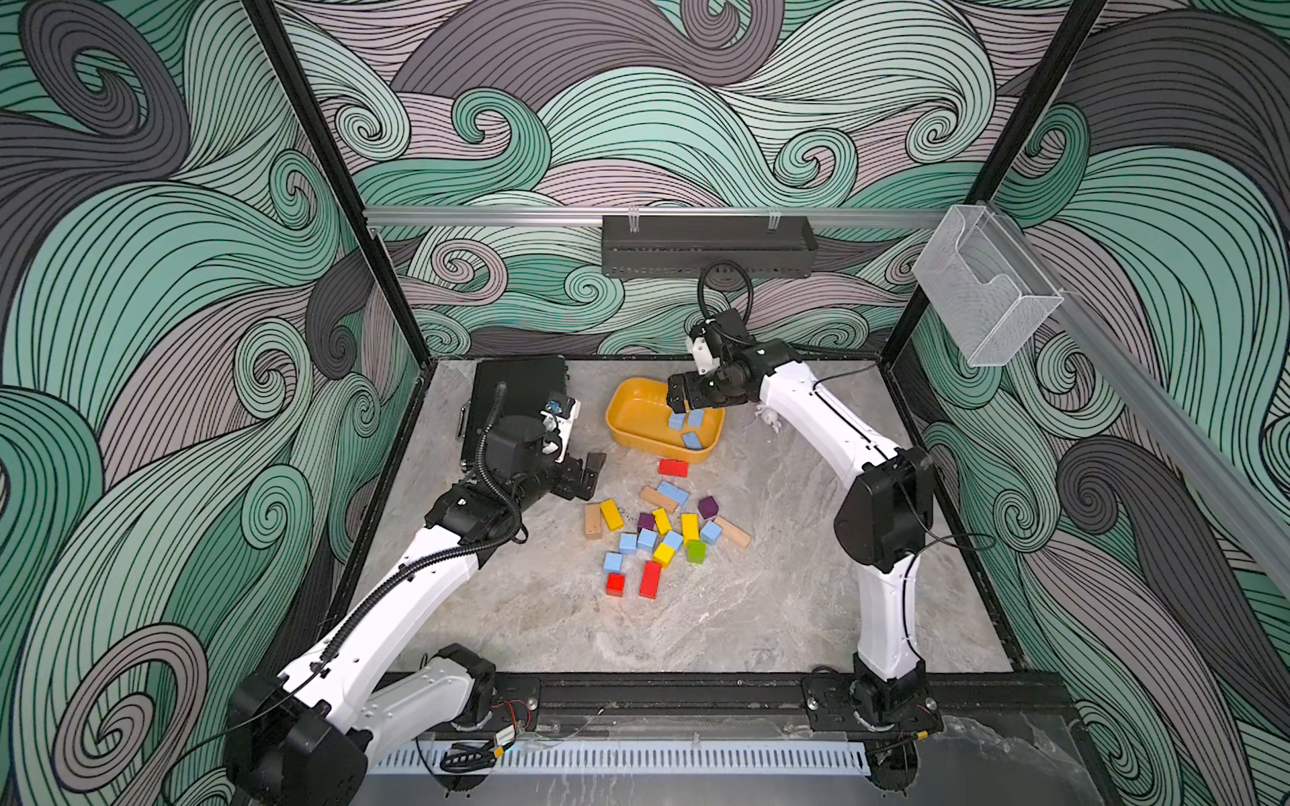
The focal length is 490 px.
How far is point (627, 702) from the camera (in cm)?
76.3
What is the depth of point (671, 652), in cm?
79.9
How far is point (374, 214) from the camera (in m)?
0.96
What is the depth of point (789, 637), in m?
0.82
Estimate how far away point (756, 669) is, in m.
0.79
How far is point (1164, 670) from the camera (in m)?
0.63
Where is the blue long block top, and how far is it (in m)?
(673, 491), 0.980 m
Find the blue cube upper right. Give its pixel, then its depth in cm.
(711, 532), 91.3 cm
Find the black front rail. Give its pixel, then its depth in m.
(551, 704), 0.763 m
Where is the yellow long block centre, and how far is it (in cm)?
(690, 526), 93.3 cm
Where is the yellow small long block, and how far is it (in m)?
(662, 522), 0.942 m
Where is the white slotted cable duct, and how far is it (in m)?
(734, 759), 0.706 m
